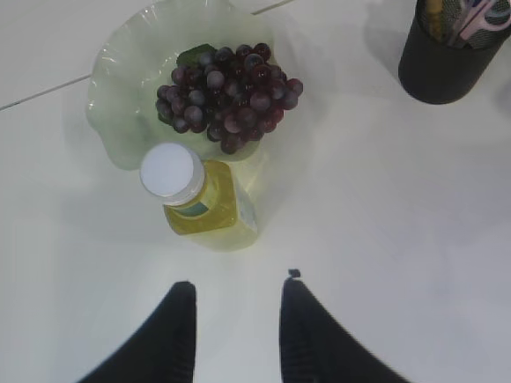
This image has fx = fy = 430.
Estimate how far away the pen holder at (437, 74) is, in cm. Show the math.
Physical span ≈ 7.5 cm
Edges: (405, 44), (483, 71)
Span in the image = √((483 - 405)² + (71 - 44)²) = 83 px
Distance from the camera = focal length × physical span / span in the image = 430 × 7.5 / 83 = 38.9 cm
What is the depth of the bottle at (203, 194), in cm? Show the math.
Physical span ≈ 6.2 cm
Edges: (167, 218), (232, 176)
Span in the image = √((232 - 167)² + (218 - 176)²) = 77 px
Distance from the camera = focal length × physical span / span in the image = 430 × 6.2 / 77 = 34.6 cm
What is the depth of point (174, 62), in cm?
53.4
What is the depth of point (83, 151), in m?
0.541
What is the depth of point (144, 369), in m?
0.076
